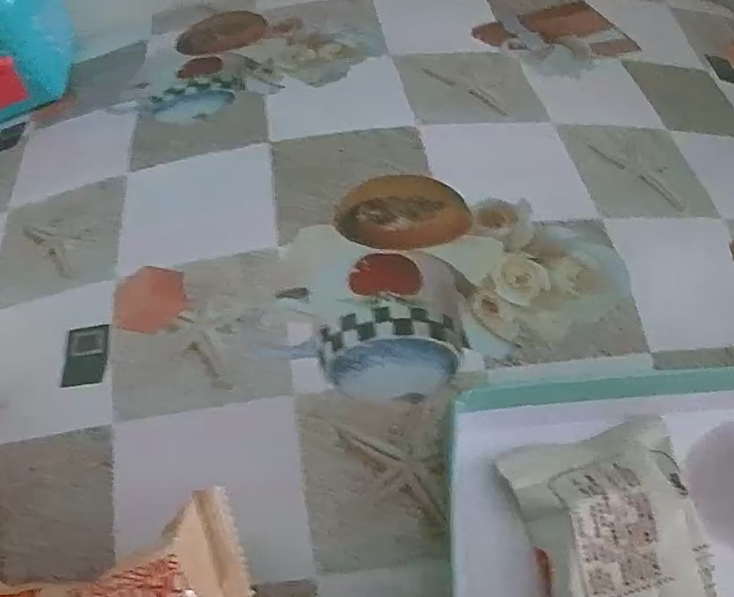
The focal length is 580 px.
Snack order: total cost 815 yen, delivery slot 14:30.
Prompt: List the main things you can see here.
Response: There's a patterned tablecloth, a whitish packet in a green-rimmed tray, part of an orange and beige wrapper, and part of a bright blue object.

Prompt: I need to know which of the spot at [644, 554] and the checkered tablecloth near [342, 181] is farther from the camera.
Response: The checkered tablecloth near [342, 181]

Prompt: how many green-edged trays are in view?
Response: Just one

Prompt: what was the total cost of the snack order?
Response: 815 yen

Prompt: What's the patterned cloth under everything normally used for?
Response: It's used to cover and protect a table.

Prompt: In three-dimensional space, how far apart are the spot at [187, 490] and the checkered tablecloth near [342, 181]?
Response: 0.141m

